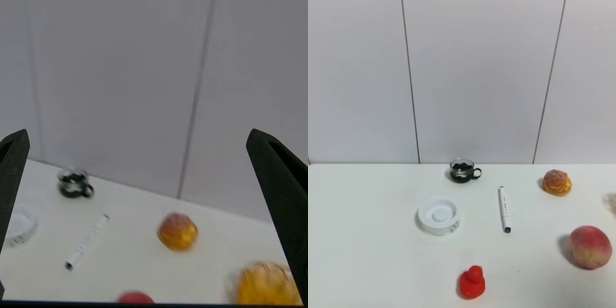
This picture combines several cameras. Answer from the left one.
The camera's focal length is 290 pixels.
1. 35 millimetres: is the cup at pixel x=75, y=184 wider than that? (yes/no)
yes
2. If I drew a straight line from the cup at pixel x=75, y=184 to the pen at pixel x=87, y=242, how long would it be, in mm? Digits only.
154
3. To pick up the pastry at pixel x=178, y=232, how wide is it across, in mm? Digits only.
76
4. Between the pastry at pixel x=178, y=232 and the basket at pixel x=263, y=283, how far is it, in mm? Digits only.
164
